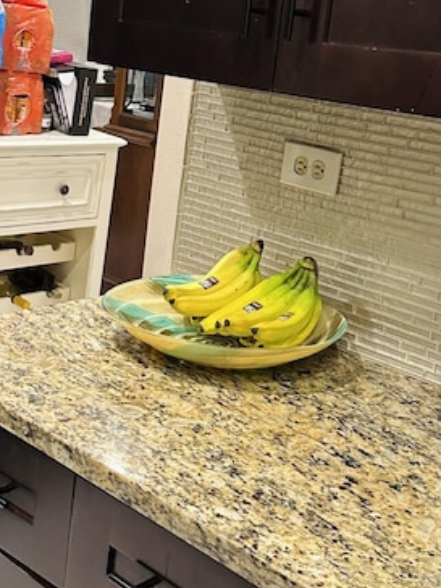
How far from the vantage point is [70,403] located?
1296mm

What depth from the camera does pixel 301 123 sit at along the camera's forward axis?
165cm

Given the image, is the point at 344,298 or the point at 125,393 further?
the point at 344,298

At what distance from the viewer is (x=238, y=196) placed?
176 cm

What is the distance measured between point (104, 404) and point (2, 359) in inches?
8.0

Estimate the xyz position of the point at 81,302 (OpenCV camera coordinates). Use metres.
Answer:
(-0.25, 0.01, 1.73)

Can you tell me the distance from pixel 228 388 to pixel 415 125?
1.68 feet

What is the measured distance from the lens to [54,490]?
4.07 feet

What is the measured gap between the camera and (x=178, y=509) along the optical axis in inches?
42.0

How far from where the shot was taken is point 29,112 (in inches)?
115

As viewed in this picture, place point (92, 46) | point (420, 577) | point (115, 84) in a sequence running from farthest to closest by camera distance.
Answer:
point (115, 84) → point (92, 46) → point (420, 577)

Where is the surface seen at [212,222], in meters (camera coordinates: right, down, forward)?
(-0.02, -0.14, 1.82)

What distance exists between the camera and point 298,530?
1.06 metres

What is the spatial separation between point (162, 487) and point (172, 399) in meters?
0.26

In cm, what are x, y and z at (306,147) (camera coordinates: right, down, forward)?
(15, -26, 164)

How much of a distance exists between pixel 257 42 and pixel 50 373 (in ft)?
1.83

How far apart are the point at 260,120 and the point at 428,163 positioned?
0.35 metres

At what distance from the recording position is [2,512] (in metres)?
1.33

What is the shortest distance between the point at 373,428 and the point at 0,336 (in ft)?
1.95

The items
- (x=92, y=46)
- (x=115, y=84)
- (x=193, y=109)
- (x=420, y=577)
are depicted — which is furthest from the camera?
(x=115, y=84)

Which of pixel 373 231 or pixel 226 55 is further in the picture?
pixel 373 231

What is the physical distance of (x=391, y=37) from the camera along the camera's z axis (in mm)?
1163
